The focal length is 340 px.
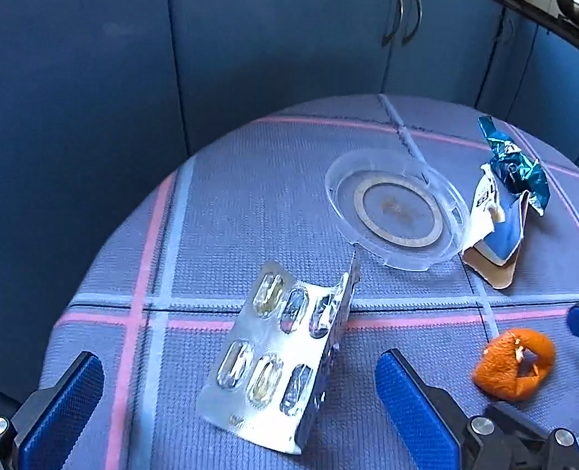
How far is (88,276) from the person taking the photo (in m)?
0.14

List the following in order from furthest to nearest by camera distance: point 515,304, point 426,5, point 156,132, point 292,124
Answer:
1. point 426,5
2. point 156,132
3. point 292,124
4. point 515,304

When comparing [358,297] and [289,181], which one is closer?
[358,297]

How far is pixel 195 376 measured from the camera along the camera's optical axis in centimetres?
11.9

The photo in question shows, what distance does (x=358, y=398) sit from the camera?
12.1cm

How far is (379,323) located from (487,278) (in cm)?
7.6

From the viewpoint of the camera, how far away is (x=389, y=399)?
0.329 ft

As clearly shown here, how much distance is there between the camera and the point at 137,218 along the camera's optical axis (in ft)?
0.56

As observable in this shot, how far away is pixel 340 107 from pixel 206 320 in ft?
0.69

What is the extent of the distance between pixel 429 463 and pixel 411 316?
8.4 centimetres

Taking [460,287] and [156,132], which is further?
[156,132]

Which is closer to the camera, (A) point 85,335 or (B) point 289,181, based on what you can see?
(A) point 85,335

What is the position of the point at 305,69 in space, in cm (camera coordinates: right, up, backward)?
(2.5, 20.2, -38.1)

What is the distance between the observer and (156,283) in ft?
0.47

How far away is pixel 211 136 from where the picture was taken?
13.73 inches

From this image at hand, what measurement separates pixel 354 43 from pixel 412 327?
1.330ft

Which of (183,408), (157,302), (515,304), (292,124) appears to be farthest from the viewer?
(292,124)

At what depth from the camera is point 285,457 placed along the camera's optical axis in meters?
0.10

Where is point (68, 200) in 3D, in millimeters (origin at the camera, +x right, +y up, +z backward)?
(-196, 35, -258)

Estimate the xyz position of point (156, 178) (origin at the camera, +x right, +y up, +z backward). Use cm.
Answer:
(-13.3, 6.0, -32.5)

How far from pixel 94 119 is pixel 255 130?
0.14 meters

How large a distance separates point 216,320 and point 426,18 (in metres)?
0.63

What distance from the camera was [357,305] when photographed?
0.15 meters
